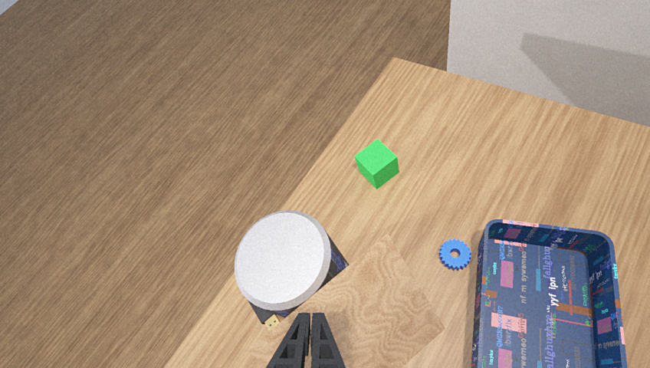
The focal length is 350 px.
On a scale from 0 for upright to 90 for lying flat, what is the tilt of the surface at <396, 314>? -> Approximately 26 deg
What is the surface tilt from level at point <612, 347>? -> Approximately 90 deg
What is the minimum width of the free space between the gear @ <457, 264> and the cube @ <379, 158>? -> Approximately 4 inches
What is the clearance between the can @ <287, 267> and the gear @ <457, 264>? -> Approximately 3 inches
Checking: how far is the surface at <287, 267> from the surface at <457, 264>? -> Approximately 6 inches
